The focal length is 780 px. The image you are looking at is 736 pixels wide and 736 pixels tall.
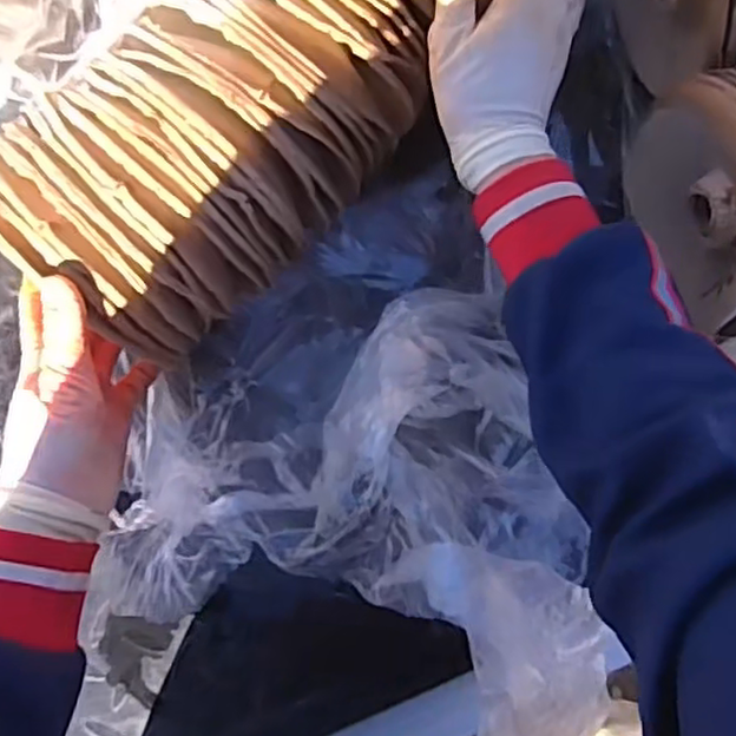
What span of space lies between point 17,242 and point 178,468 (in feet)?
0.577

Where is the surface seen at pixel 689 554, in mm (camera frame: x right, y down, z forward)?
(131, 75, 306)

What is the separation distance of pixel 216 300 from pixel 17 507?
0.149 metres

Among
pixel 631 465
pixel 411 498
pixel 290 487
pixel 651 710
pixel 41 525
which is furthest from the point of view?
pixel 290 487

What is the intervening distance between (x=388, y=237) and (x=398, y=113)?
0.095 m

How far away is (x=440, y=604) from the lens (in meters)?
0.420

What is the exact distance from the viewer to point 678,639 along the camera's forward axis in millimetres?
297

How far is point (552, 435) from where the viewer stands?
0.393 m

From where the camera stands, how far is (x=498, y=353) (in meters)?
0.482

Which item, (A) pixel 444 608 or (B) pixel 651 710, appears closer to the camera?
(B) pixel 651 710

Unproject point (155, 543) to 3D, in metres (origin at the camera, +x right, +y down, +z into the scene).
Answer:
(-0.131, 0.110, 0.514)

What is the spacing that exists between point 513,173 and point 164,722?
41.4cm

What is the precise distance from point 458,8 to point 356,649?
15.94 inches

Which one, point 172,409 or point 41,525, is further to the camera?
point 172,409

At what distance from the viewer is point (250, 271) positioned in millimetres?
468

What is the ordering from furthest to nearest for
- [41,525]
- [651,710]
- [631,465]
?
1. [41,525]
2. [631,465]
3. [651,710]

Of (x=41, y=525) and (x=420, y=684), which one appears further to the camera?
(x=420, y=684)

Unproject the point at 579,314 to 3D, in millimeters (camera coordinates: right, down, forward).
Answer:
(106, -27, 375)

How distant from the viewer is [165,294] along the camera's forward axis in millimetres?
437

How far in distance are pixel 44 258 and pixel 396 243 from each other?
0.787 feet

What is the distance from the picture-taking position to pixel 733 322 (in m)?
0.434

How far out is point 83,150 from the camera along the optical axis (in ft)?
1.359

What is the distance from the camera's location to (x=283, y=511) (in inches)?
20.06
